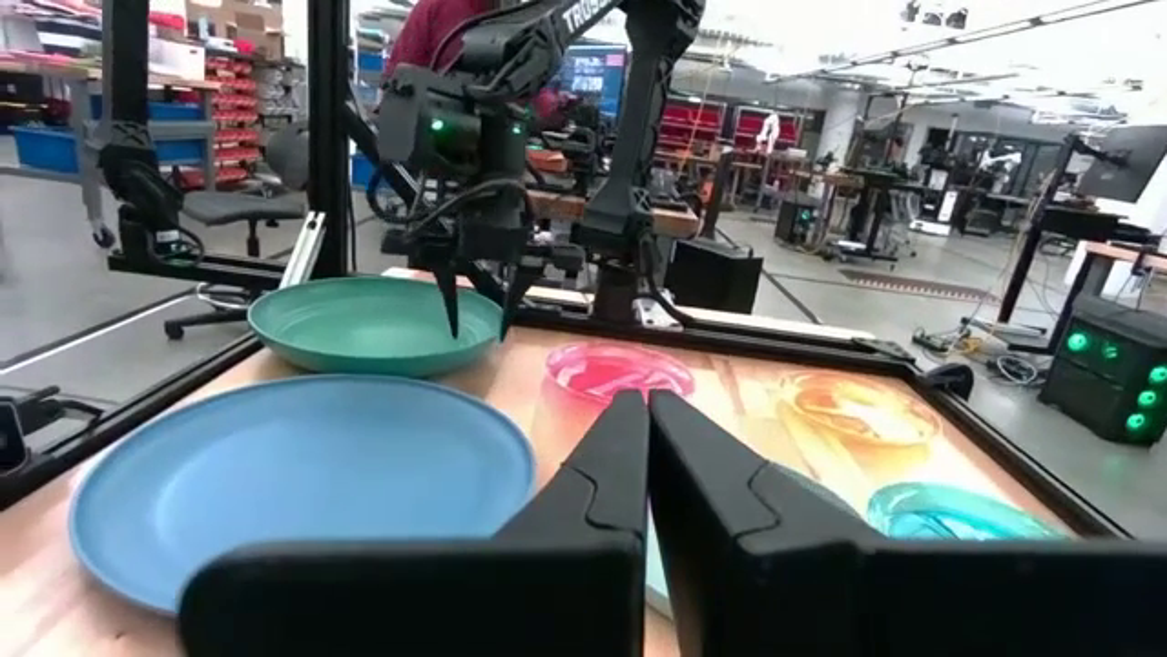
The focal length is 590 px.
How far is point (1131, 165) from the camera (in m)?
3.044
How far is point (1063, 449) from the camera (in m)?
2.516
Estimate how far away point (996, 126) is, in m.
4.763
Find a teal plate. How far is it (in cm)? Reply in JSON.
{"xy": [361, 325], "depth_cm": 65.2}
